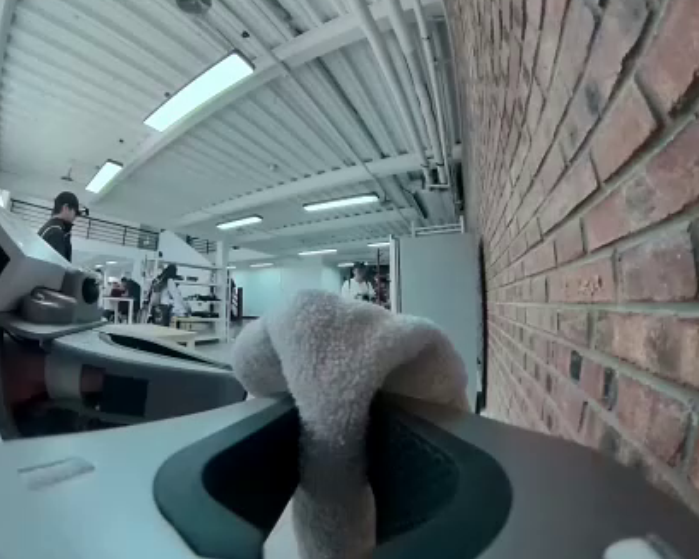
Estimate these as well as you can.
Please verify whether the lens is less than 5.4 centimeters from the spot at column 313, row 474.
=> nope
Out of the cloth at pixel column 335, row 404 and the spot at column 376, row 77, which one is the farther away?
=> the spot at column 376, row 77
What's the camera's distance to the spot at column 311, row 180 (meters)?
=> 3.508 meters
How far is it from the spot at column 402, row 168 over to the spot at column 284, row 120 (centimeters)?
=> 154.7 centimeters
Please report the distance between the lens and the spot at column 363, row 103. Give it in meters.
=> 2.205 meters
